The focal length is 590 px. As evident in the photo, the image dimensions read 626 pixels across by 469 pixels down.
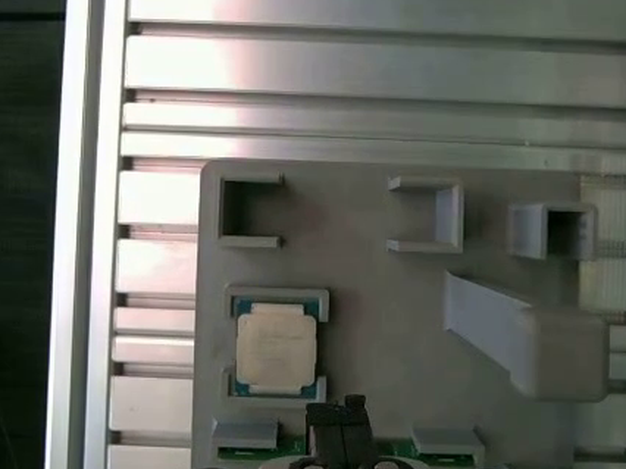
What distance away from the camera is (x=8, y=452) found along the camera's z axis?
1206 mm

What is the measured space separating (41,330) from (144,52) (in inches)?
40.24

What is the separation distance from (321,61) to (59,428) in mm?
264

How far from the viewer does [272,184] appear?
334 mm

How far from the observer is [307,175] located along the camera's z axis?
33.4 cm

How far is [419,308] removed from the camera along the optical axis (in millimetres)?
336

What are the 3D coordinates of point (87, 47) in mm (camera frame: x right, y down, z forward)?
(-133, -110, 334)

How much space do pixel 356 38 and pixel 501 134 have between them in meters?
0.102

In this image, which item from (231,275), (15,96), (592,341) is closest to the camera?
(592,341)

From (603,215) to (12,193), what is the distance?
116.6 centimetres

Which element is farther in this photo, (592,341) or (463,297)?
(463,297)

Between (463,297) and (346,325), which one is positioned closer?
(463,297)

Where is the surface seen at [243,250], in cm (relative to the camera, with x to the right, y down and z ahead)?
(-4.0, 0.9, 33.4)

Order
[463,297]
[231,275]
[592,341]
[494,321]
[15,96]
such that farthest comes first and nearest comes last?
[15,96]
[231,275]
[463,297]
[494,321]
[592,341]

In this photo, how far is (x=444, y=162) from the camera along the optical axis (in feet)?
1.117

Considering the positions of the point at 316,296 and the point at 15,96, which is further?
the point at 15,96

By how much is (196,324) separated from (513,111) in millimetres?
222

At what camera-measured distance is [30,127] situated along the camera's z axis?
1.191 meters

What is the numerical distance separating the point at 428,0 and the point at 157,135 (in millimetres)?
178

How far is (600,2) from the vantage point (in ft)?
1.110

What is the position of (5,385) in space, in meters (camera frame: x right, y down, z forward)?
(-0.632, 0.311, 1.199)

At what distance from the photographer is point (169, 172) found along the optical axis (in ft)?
1.120

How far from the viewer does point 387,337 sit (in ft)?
1.104
